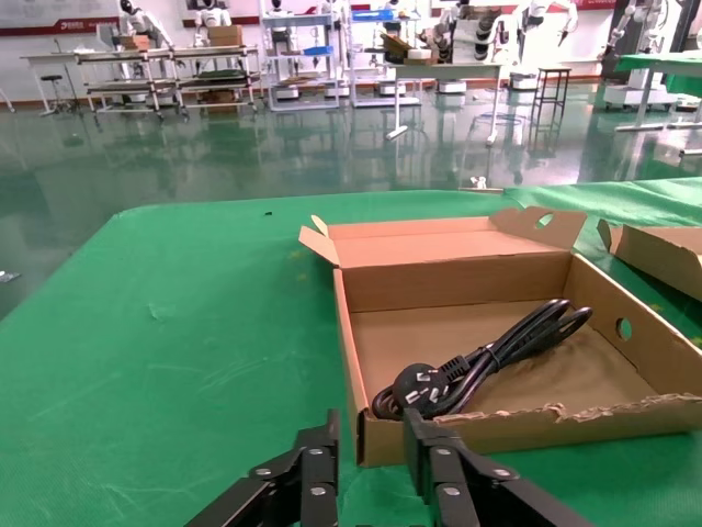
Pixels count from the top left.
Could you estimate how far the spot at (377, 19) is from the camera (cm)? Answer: 417.0 cm.
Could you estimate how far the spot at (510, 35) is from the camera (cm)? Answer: 298.4 cm.
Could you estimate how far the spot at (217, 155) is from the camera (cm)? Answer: 357.1 cm.
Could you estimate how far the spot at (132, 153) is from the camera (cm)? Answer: 370.6 cm.
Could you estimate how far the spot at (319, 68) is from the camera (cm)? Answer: 482.4 cm.
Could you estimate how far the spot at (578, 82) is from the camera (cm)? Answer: 528.0 cm.
